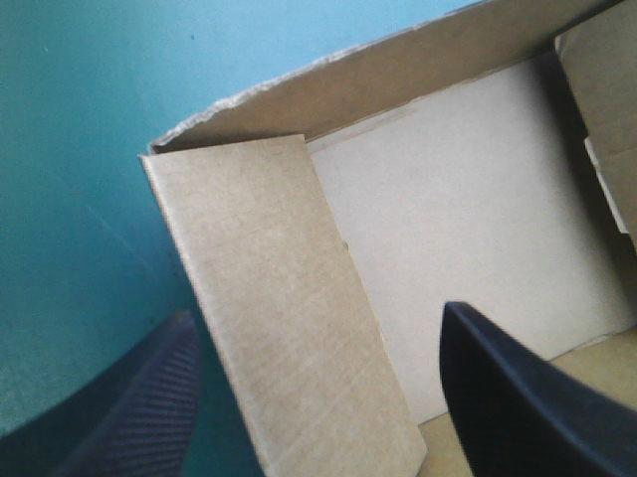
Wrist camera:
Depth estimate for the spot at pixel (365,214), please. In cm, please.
That's 29.1 cm.

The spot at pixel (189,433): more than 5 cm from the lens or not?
Yes

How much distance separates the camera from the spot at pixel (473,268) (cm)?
29.5 cm or so.

